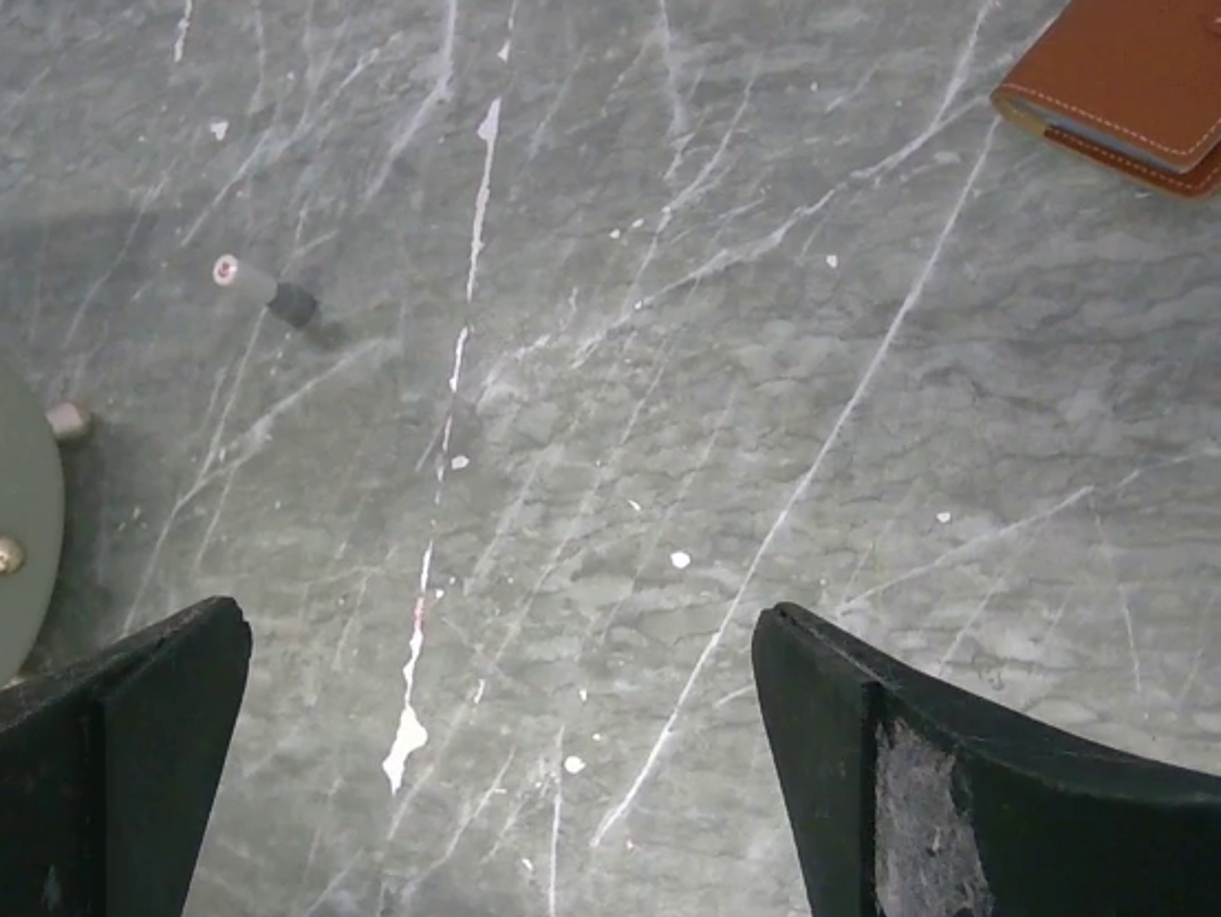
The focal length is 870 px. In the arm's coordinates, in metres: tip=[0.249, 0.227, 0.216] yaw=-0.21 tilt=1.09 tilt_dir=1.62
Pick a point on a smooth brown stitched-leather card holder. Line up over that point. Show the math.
Smooth brown stitched-leather card holder: at (1122, 80)
Where the gripper would land: (762, 631)
Gap right in the image: about 0.129 m
Gap up in the image: about 0.181 m
Image right, in the arm's axes = (cos(yaw), sin(yaw)) = (cos(-0.21), sin(-0.21)) = (0.978, -0.208)
Image up, in the arm's axes = (-sin(yaw), cos(yaw)) = (0.208, 0.978)
Move = gap right * image right + gap up * image up = 0.129 * (0.978, -0.208) + 0.181 * (0.208, 0.978) = (0.164, 0.150) m
Target = tip + move = (0.249, 0.227) + (0.164, 0.150) = (0.413, 0.377) m
Distance to move = sqrt(0.164^2 + 0.150^2) = 0.222 m
Lined up to begin with (within 0.02 m)? 0.222 >= 0.02, so no
